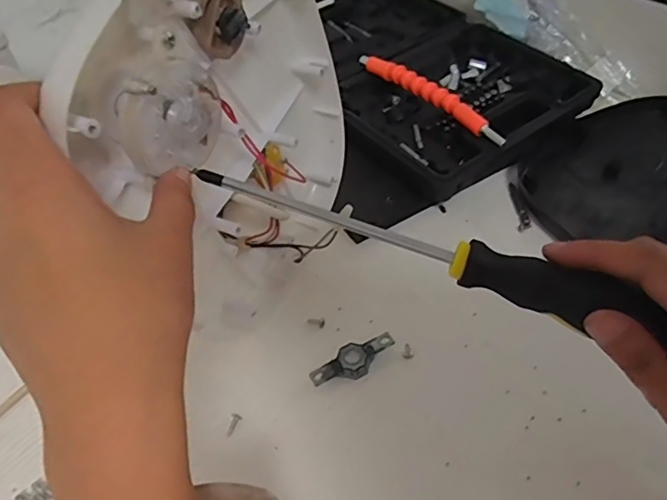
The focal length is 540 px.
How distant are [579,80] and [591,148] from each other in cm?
8.2

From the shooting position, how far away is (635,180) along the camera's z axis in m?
0.43

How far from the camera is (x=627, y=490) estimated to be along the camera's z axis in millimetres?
277

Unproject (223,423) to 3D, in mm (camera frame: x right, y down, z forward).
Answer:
(-66, 105, 333)

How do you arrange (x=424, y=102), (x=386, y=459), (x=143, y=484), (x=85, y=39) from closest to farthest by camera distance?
(x=143, y=484) < (x=85, y=39) < (x=386, y=459) < (x=424, y=102)

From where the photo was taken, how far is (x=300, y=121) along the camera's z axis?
0.40 meters

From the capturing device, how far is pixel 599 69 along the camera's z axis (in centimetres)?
50.5

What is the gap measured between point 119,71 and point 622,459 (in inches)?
12.83

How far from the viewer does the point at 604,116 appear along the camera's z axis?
1.549 ft

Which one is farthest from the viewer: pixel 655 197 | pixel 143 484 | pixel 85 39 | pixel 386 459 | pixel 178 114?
pixel 655 197

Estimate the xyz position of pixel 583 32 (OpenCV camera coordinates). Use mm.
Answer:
(239, -208, 500)

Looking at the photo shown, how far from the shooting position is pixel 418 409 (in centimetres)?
32.7

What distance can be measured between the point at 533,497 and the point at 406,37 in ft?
1.57

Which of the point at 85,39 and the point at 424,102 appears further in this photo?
the point at 424,102

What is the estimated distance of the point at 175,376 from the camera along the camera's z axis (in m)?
0.17

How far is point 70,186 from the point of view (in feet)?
0.61

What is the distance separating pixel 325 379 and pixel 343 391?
0.044ft

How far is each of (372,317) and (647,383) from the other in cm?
19.4

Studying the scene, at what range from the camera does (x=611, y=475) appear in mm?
283

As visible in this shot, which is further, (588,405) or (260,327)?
(260,327)

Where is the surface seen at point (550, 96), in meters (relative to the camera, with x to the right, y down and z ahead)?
(0.198, -0.140, 0.477)

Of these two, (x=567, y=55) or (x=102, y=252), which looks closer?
(x=102, y=252)

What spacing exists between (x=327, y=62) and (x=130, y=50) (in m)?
0.14
